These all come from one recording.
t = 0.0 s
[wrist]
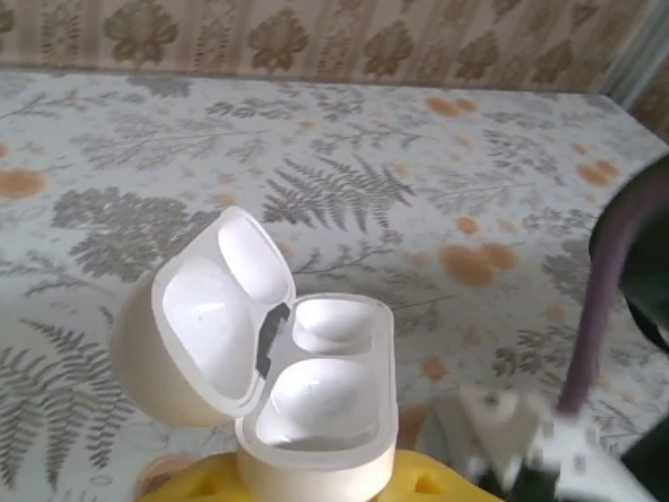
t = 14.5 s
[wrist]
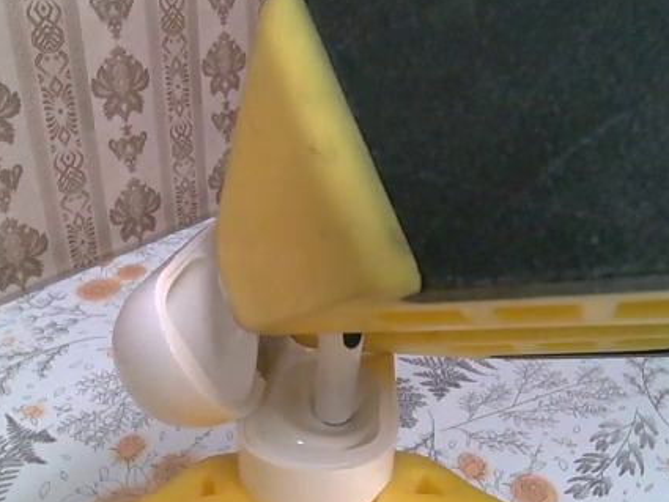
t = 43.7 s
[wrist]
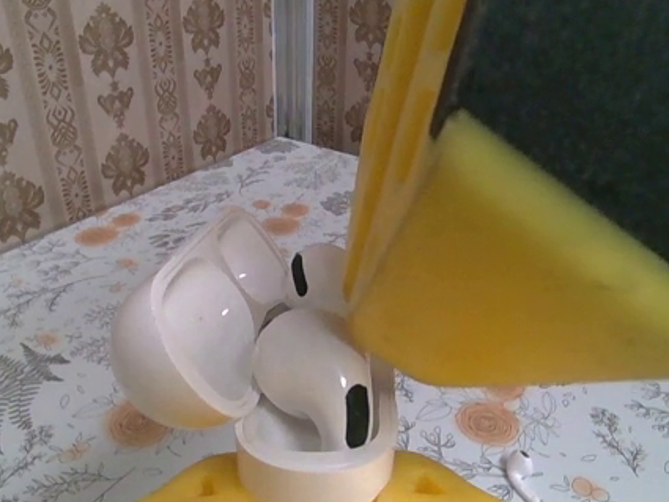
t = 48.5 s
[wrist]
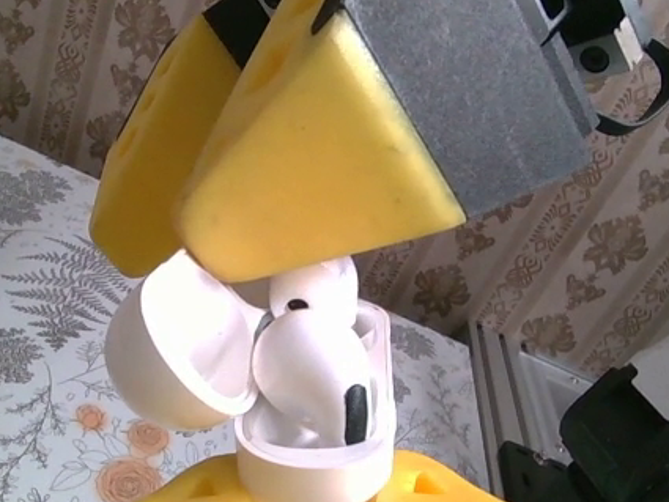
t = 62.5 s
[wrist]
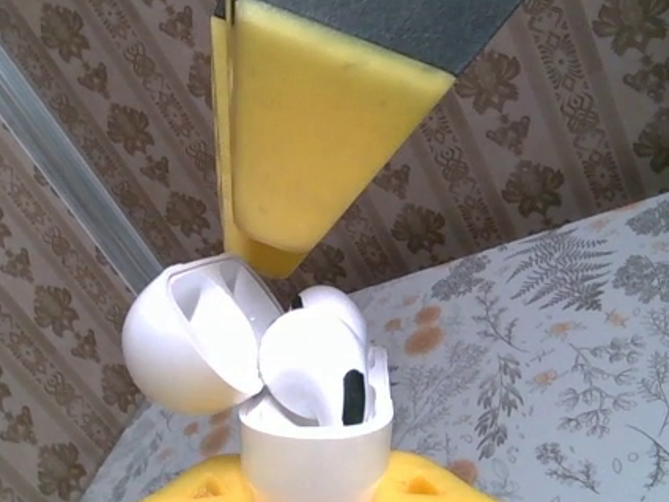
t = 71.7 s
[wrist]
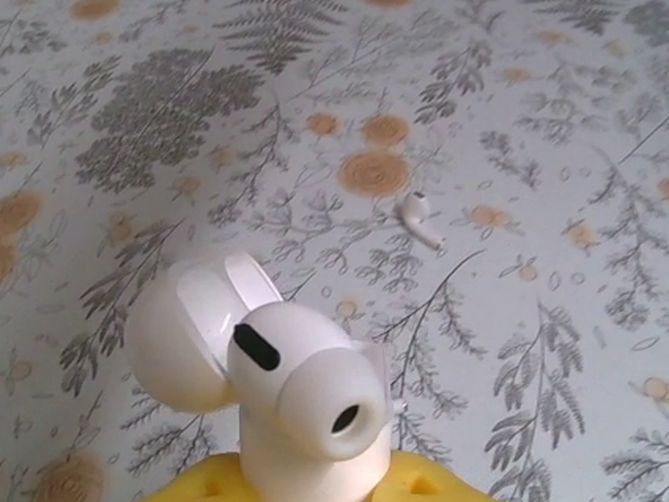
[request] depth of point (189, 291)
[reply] roughly 7.8 cm
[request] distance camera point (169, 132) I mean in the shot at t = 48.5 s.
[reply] roughly 14.5 cm
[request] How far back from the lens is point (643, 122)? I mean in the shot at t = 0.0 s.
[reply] roughly 93.1 cm
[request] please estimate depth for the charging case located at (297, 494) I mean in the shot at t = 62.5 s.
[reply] roughly 7.5 cm
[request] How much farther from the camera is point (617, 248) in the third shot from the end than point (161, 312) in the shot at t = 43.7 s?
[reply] 61.8 cm
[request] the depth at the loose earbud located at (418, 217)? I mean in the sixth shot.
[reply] roughly 31.9 cm
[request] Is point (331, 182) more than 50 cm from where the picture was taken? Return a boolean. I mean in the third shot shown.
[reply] true
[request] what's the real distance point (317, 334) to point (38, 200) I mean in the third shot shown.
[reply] roughly 61.6 cm
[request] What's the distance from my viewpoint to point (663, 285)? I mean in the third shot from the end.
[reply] roughly 70.1 cm
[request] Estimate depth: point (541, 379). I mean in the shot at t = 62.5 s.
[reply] roughly 48.2 cm
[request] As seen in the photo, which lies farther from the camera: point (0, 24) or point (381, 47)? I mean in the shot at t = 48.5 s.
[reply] point (0, 24)
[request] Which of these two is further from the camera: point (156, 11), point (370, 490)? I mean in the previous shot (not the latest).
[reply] point (156, 11)
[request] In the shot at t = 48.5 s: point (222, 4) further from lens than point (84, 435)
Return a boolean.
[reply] false
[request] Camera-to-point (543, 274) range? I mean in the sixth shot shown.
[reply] roughly 29.7 cm
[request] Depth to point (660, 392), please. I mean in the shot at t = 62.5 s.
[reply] roughly 41.9 cm
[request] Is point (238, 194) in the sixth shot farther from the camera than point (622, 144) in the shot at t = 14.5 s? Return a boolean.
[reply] true
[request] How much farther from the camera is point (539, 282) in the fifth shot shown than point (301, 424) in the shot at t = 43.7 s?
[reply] 50.8 cm
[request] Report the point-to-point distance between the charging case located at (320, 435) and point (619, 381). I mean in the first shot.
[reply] roughly 42.8 cm
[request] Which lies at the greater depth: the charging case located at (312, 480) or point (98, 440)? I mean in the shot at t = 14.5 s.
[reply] point (98, 440)
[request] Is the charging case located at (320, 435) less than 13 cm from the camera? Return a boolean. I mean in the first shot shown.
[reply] true
